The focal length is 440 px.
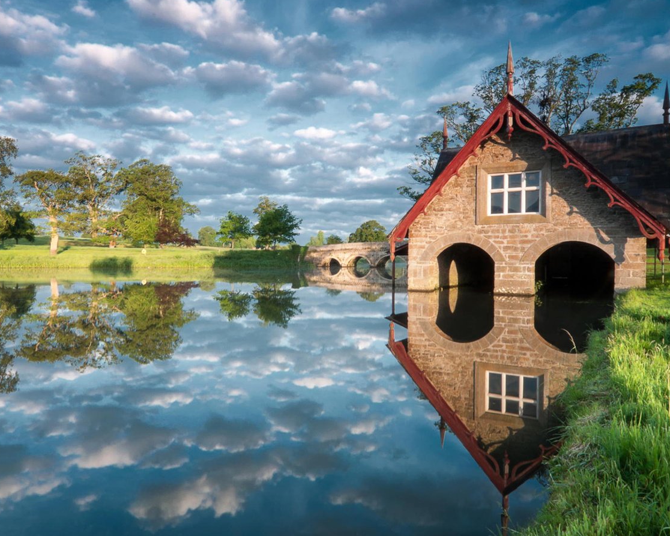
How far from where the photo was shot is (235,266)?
164ft

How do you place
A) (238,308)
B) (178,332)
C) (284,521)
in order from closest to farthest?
(284,521) < (178,332) < (238,308)

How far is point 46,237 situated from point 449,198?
7910 centimetres

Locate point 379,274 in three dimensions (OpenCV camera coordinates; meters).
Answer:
(4.07, 0.56, 41.45)

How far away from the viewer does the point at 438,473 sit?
11.8 feet

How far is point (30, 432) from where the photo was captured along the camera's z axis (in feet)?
14.0

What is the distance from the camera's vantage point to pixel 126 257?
154 feet

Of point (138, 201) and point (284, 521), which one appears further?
point (138, 201)

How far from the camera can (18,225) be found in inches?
2103

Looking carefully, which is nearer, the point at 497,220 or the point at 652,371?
the point at 652,371

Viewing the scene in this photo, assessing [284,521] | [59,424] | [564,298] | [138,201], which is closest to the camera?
[284,521]

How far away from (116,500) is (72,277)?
3333 centimetres

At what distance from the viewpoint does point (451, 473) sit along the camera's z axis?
3.57 meters

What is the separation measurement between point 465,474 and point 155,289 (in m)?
19.8

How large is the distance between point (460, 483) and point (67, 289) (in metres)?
22.4

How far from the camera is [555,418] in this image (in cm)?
454

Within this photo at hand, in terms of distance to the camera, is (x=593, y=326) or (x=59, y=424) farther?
(x=593, y=326)

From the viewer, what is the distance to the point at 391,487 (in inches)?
132

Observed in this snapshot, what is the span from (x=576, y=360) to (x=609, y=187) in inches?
373

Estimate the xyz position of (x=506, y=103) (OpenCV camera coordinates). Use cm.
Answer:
(574, -553, 1504)

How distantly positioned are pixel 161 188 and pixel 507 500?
266 feet

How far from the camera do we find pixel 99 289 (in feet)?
68.0

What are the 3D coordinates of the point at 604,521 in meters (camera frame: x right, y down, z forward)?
(1.30, 1.23, 2.20)
